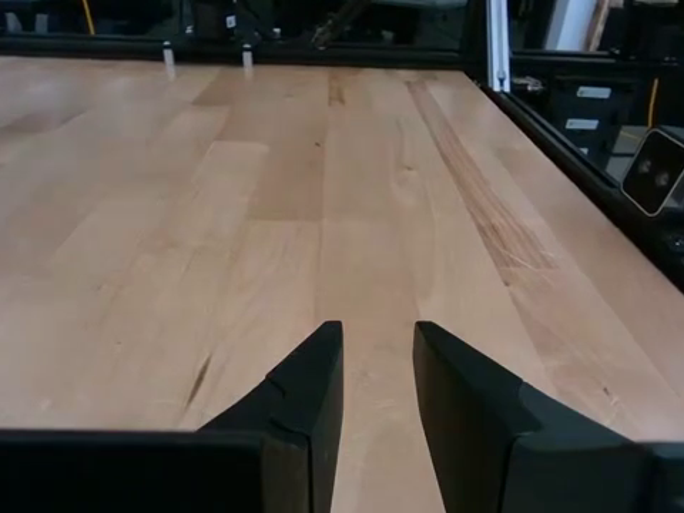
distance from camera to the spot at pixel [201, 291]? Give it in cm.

About 22.6 centimeters.

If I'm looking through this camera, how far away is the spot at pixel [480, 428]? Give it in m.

Roughly 0.069 meters.

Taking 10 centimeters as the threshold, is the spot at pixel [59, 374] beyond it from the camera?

Yes.

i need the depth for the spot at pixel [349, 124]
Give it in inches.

The depth is 17.1 inches.

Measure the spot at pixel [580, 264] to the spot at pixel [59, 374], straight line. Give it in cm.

About 26.3 centimeters, straight-line.

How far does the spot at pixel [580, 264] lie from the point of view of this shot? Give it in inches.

It's roughly 10.2 inches from the lens.

